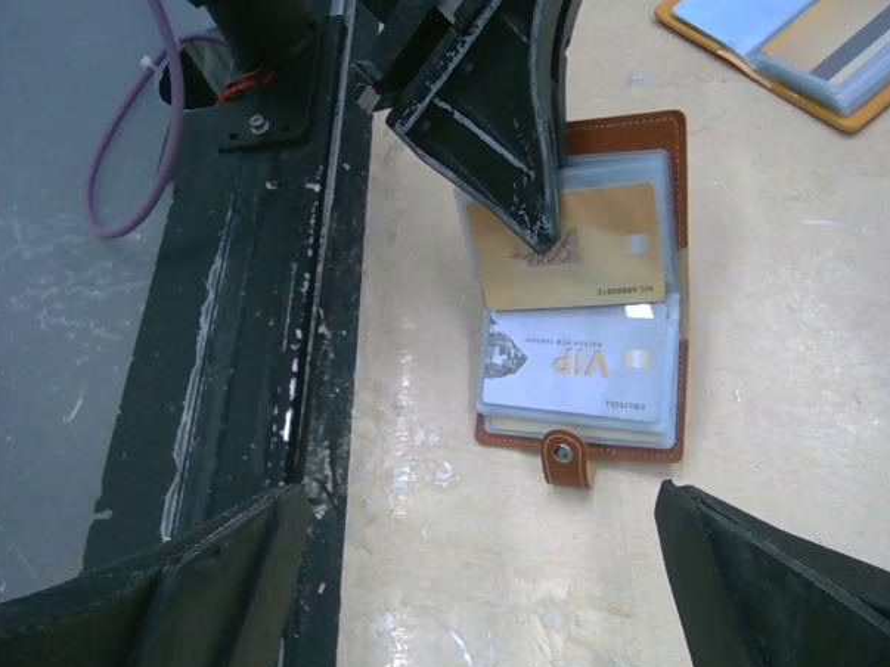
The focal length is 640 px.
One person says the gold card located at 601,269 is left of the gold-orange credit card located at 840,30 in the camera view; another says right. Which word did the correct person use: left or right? left
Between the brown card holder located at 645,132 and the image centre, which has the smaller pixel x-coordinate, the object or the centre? the centre
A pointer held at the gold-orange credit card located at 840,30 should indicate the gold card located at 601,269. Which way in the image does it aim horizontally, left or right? left
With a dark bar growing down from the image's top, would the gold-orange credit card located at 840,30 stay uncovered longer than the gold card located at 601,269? no
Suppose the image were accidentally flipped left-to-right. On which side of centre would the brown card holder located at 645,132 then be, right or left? left
